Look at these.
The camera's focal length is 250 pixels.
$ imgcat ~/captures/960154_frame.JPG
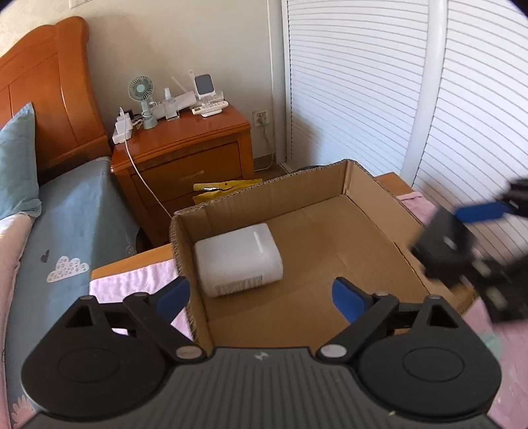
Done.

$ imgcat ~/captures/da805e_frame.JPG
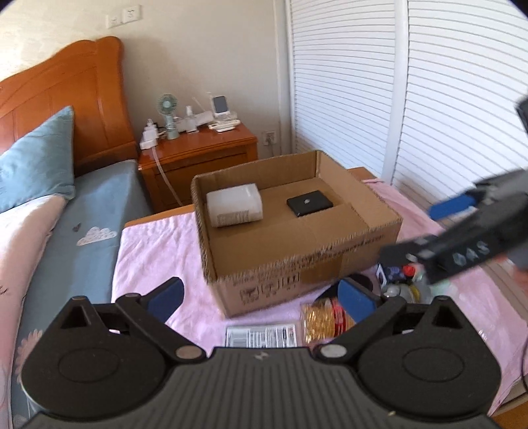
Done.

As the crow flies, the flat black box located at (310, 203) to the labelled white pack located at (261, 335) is 9 inches.
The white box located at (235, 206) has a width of 3 inches.
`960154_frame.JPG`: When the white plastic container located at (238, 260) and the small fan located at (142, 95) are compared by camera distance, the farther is the small fan.
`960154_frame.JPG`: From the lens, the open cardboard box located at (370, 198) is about 12 inches away.
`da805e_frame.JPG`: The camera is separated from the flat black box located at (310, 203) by 16 inches.
